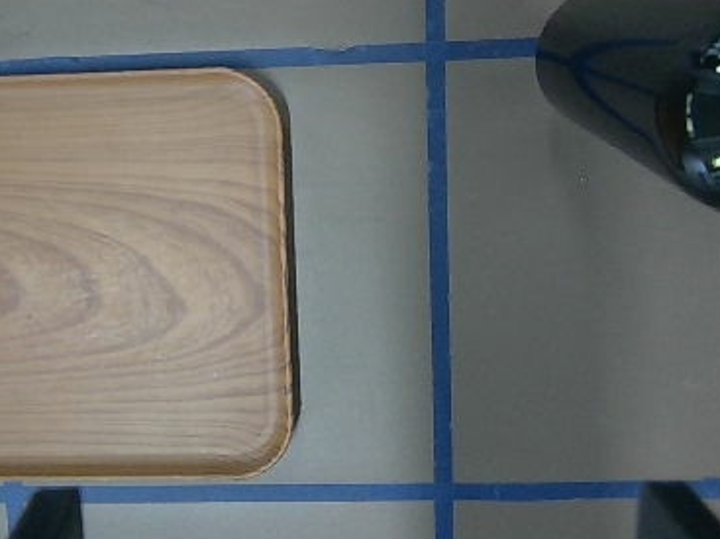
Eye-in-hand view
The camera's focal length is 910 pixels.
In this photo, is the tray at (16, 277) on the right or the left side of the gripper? Left.
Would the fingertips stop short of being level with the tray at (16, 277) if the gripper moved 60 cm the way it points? No.
